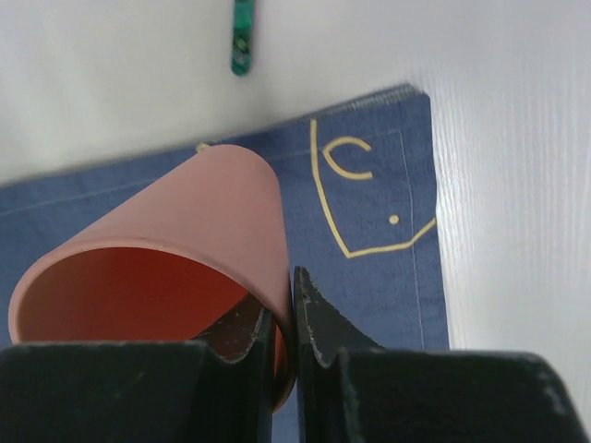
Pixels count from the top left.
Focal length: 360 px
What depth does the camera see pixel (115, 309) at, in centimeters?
That's 14.2cm.

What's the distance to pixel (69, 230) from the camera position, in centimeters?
29.8cm or so.

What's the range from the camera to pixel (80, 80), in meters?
Close to 0.255m.

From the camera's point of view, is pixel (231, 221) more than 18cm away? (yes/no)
No

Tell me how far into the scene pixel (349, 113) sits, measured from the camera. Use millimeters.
Maybe 244mm.

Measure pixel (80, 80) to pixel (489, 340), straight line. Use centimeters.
~37.7cm

